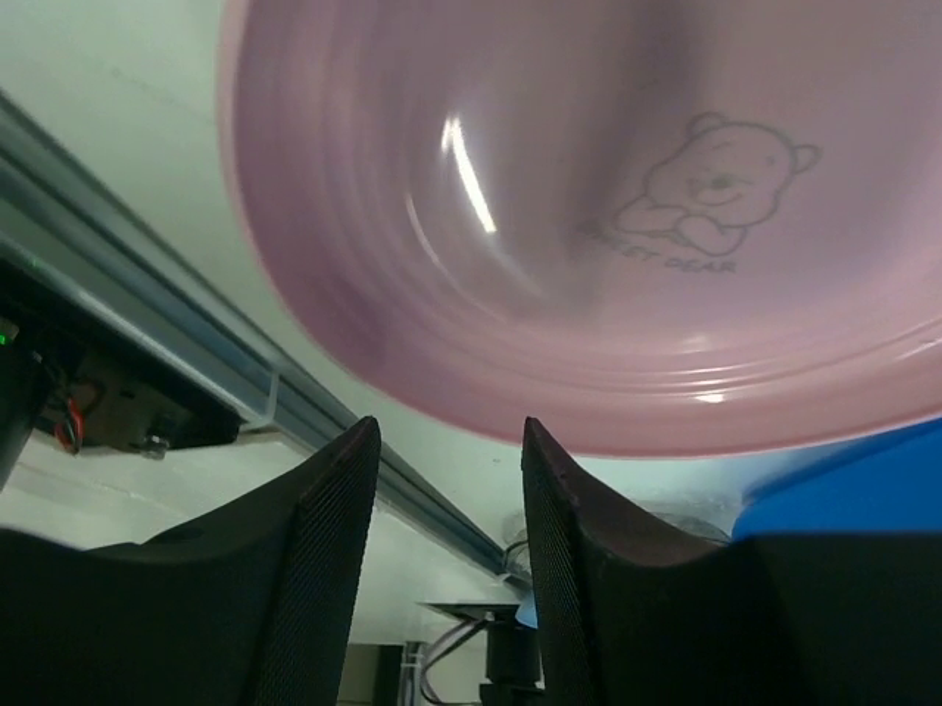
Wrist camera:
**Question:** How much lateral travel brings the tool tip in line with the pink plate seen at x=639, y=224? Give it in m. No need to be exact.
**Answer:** 0.05 metres to the right.

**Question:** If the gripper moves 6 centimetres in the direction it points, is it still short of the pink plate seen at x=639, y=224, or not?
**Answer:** No.

